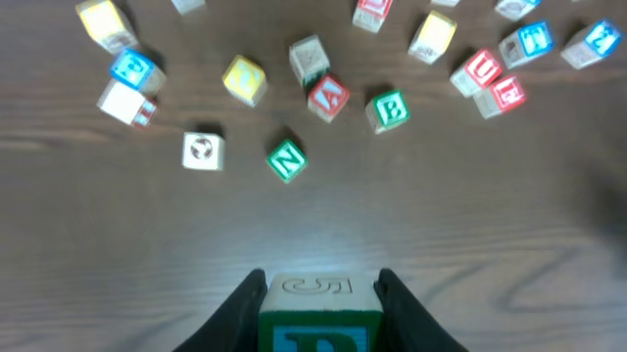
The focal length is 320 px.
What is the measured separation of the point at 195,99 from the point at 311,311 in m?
0.299

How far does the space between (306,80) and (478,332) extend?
1.047 ft

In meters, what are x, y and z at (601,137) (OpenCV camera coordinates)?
(0.321, -0.044, 0.354)

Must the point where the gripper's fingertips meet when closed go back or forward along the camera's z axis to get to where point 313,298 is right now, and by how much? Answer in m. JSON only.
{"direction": "back", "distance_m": 0.018}

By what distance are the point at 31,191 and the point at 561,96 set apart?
563 millimetres

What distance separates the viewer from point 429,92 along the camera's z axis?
1.117ft

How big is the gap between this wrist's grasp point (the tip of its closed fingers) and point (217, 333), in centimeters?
3.6

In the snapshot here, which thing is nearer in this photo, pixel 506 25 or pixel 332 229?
pixel 332 229

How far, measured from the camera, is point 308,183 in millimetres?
327

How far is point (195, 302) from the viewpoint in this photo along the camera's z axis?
1.033 ft

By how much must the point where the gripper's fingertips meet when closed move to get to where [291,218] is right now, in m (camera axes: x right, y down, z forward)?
(-0.024, 0.009, 0.229)

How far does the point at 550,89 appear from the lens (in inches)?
13.83

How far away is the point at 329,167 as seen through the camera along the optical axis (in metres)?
0.329

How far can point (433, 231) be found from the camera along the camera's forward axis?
0.335 meters

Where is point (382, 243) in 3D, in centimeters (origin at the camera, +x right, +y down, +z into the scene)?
(7.0, 7.0, 33.1)

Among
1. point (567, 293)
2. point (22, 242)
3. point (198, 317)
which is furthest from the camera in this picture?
point (567, 293)

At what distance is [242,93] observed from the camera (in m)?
0.295

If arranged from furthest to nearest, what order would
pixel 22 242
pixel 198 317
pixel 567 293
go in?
pixel 567 293, pixel 22 242, pixel 198 317

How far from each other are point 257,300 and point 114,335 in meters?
0.315

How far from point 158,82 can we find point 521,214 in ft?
1.322

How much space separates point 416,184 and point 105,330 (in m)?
0.344

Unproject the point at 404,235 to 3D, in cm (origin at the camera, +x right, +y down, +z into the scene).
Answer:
(9.3, 6.2, 33.3)

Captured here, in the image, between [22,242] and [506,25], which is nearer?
[22,242]

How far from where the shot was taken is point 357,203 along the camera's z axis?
33.0 cm

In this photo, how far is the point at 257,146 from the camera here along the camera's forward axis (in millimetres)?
324

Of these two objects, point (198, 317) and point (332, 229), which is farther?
point (332, 229)

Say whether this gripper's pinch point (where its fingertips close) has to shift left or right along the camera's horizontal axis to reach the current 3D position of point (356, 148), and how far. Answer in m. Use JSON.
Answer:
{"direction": "right", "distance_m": 0.043}
